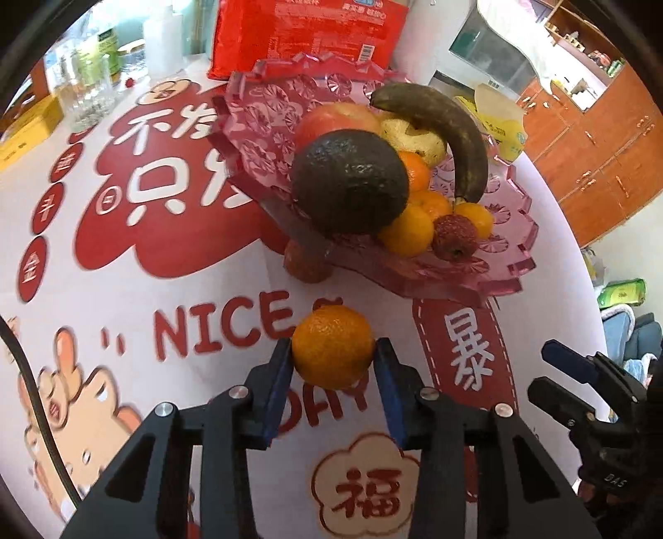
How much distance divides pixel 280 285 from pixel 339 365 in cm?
7.7

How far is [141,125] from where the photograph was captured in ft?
0.594

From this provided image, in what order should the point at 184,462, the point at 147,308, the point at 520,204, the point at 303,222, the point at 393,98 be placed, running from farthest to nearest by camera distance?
1. the point at 520,204
2. the point at 393,98
3. the point at 147,308
4. the point at 303,222
5. the point at 184,462

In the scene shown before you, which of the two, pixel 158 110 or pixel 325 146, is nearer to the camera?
pixel 325 146

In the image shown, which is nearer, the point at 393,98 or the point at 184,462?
the point at 184,462

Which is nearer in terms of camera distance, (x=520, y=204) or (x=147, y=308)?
(x=147, y=308)

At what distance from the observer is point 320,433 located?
13.4 centimetres

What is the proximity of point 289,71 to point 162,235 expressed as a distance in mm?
182

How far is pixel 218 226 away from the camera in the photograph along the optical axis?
0.541ft

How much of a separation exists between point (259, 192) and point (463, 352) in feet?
0.608

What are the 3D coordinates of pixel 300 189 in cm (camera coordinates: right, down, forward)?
(-1.4, -4.5, 11.8)

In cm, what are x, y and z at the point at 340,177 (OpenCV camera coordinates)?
(0.5, -4.5, 10.5)

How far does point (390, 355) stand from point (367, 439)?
0.079 metres

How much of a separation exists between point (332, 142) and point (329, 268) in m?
0.074

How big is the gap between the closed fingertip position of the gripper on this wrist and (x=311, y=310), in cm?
3.6

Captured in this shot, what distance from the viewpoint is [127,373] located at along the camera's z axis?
0.113m

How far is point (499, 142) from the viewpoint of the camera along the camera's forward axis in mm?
294

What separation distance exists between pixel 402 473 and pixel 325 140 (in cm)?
20.7

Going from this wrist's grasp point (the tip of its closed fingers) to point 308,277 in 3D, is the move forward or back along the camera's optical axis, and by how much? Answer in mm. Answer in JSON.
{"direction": "forward", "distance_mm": 21}

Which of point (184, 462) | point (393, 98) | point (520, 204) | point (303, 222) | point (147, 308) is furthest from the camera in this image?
point (520, 204)

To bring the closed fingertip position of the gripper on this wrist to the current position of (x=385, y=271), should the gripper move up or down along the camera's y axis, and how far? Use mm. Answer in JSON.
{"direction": "up", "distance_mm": 39}

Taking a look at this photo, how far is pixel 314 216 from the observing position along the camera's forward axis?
12.1 centimetres

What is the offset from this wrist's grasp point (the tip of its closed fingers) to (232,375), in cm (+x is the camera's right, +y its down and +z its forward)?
(-5.6, 2.0, 0.3)

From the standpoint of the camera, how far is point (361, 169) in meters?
0.104

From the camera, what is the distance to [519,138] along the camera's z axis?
0.299m

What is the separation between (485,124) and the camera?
0.277m

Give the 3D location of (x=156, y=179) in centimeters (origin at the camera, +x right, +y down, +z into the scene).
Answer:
(-14.5, -8.5, 16.5)
